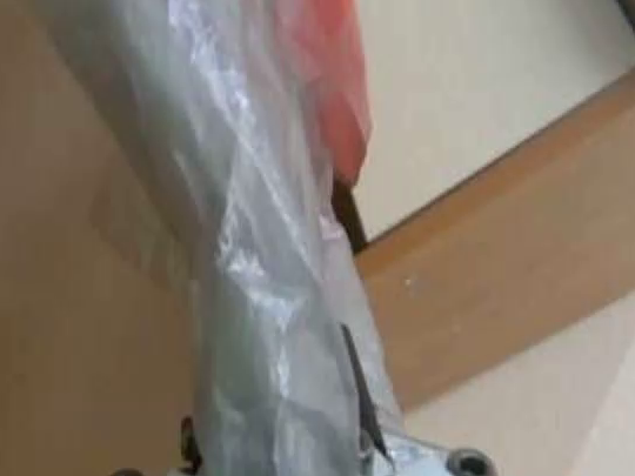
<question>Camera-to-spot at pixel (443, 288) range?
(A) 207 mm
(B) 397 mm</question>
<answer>B</answer>
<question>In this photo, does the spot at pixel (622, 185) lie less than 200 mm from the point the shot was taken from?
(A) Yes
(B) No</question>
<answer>B</answer>
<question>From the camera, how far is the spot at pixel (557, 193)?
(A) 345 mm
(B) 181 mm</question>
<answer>A</answer>
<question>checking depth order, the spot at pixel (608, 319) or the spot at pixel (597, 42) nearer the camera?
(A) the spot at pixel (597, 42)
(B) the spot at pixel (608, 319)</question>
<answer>A</answer>
